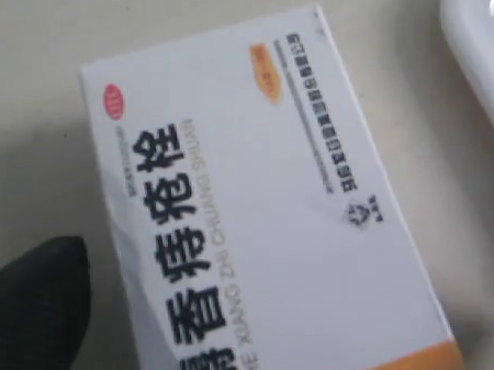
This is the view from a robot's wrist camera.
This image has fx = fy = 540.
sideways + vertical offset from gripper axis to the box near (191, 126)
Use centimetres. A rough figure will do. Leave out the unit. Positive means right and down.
[-2, -4]
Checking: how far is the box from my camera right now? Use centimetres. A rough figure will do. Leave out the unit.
10
